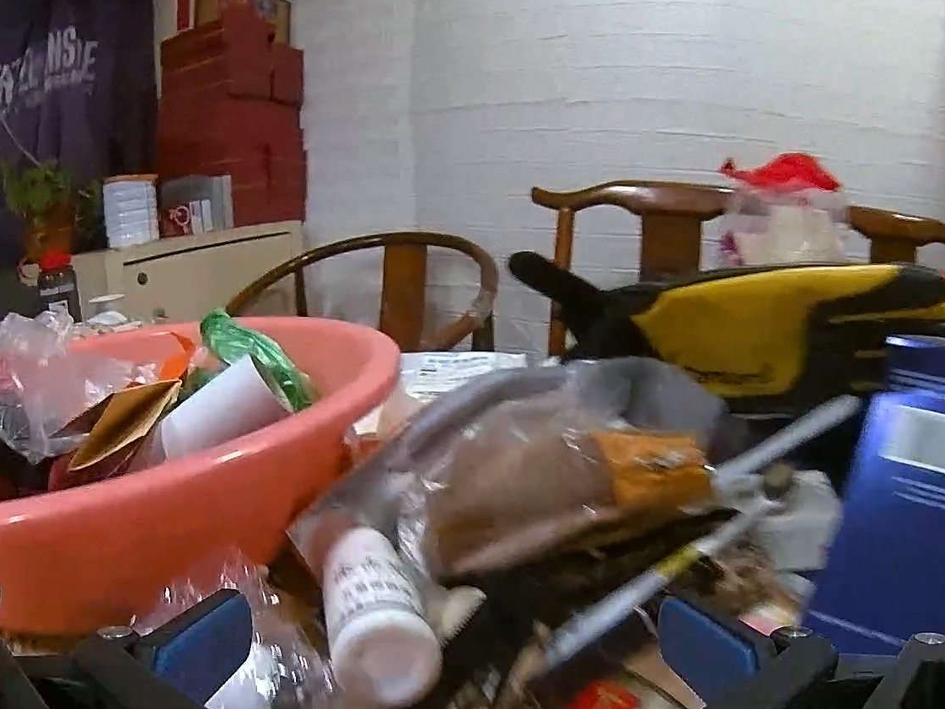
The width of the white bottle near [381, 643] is 4 cm.
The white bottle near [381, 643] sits 21 cm from the camera.
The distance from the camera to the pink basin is 22 cm.
